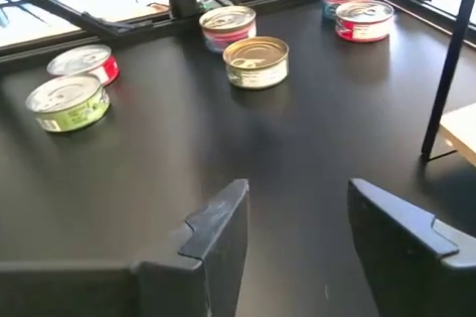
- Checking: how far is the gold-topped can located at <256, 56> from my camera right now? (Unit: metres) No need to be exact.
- Its depth is about 0.43 m.
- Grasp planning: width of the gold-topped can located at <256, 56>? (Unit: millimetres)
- 79 mm
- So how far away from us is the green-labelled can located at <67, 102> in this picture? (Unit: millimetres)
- 379 mm.
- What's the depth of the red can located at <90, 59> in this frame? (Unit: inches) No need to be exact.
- The red can located at <90, 59> sits about 18 in away.
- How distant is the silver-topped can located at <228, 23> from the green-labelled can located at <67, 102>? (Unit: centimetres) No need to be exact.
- Around 24 cm.
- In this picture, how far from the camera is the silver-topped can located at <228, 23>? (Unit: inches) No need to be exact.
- The depth is 19 in.
